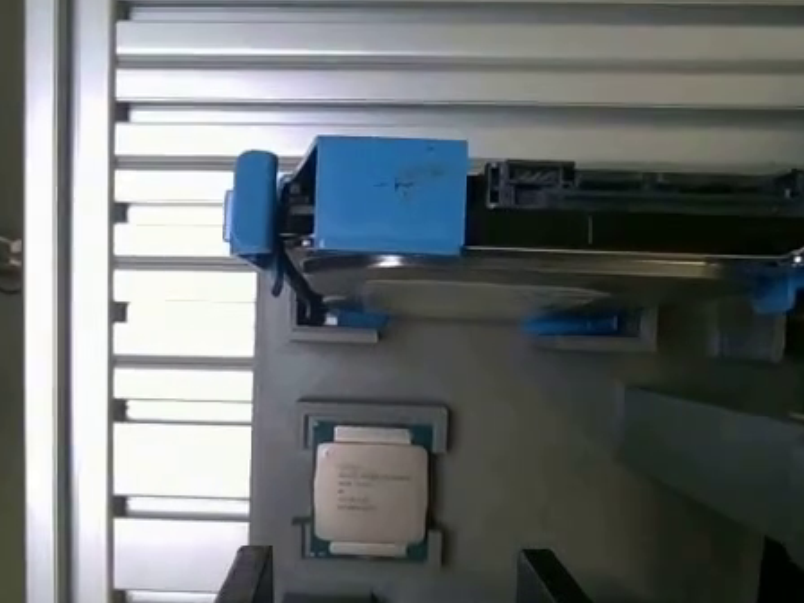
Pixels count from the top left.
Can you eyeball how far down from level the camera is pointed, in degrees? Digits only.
85

